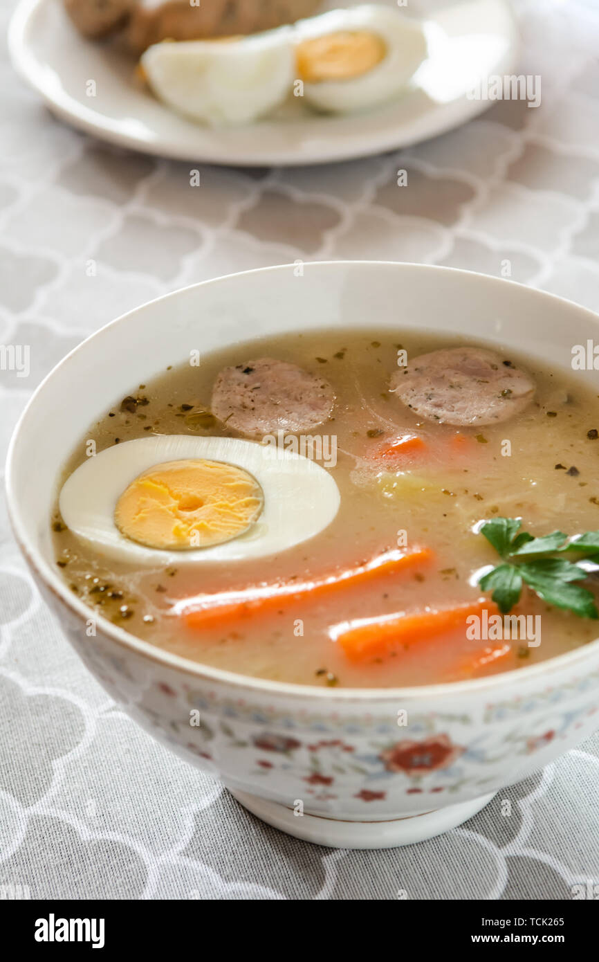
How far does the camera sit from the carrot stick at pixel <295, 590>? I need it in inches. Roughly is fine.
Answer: approx. 12 inches
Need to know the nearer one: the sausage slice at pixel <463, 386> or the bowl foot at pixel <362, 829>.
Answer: the bowl foot
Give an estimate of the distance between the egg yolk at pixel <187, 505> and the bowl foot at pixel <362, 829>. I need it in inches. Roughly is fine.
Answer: approx. 3 inches
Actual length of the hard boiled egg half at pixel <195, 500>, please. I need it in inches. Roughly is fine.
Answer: approx. 2 inches
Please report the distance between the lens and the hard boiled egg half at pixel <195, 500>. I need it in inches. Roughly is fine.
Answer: approx. 13 inches
